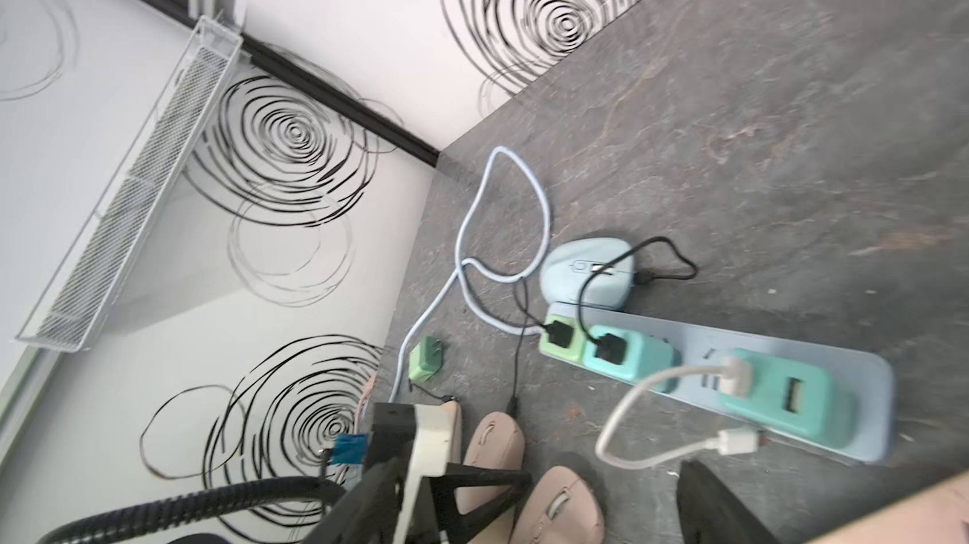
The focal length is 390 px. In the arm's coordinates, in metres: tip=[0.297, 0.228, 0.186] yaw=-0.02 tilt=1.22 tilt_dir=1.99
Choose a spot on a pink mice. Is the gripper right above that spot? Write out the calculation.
Pink mice: pixel (537, 514)
Going straight down, the gripper lands at: (808, 500)
Offset right in the image ≈ -0.164 m
Offset up in the image ≈ -0.006 m
Image right, in the arm's axes = (cos(yaw), sin(yaw)) = (cos(-0.02), sin(-0.02)) = (1.000, -0.020)
Image up, in the arm's axes = (-sin(yaw), cos(yaw)) = (0.020, 1.000)
Move = offset right × image right + offset up × image up = -0.164 × (1.000, -0.020) + (-0.006) × (0.020, 1.000) = (-0.164, -0.003) m
New position = tip + move = (0.297, 0.228) + (-0.164, -0.003) = (0.133, 0.225) m
Distance to move = √((-0.164)² + (-0.003)²) = 0.164 m
Lined up (within 0.02 m)? 0.164 ≥ 0.02, so no
